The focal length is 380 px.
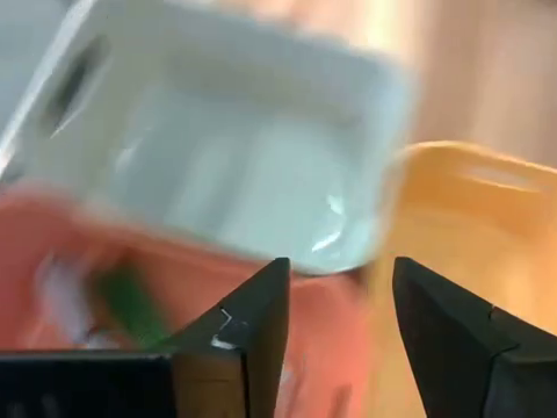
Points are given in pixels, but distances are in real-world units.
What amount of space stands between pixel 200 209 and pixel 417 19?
278 millimetres

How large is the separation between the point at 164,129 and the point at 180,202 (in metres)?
0.063

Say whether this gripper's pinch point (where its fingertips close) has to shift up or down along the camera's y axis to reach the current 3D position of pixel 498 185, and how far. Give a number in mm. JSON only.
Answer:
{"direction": "up", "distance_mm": 36}

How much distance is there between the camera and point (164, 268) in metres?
0.264

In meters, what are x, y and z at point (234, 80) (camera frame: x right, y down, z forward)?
(-0.034, -0.101, 0.301)

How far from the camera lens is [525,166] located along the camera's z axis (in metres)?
0.229

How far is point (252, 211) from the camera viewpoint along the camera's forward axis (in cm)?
28.6

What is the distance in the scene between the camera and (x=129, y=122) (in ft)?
0.998

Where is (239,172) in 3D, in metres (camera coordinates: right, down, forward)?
(-0.030, -0.028, 0.297)

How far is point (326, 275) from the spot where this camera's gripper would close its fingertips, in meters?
0.090

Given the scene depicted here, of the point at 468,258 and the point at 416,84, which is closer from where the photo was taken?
the point at 468,258

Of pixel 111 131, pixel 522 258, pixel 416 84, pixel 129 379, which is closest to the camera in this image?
pixel 129 379

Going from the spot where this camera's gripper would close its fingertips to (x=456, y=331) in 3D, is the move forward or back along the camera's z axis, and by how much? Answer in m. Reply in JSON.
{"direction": "back", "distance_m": 0.040}

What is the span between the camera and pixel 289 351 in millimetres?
250

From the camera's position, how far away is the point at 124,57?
0.279 metres

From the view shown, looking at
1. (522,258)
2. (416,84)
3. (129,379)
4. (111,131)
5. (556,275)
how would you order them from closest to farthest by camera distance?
(129,379), (556,275), (522,258), (111,131), (416,84)

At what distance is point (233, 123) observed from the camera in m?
0.309

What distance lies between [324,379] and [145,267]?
0.461 ft

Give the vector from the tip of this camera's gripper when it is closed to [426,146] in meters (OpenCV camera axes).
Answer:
(0.070, -0.058, 0.116)

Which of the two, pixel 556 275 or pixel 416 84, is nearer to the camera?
pixel 556 275

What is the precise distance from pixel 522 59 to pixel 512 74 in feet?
0.079

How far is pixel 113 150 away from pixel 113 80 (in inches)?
1.99

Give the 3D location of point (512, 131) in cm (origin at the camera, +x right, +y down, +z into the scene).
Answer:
(21.1, -7.0, 32.0)

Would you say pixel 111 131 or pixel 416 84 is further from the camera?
pixel 416 84

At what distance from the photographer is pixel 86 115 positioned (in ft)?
0.890

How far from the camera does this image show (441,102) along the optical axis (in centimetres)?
32.7

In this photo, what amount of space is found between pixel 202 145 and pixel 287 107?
7.7cm
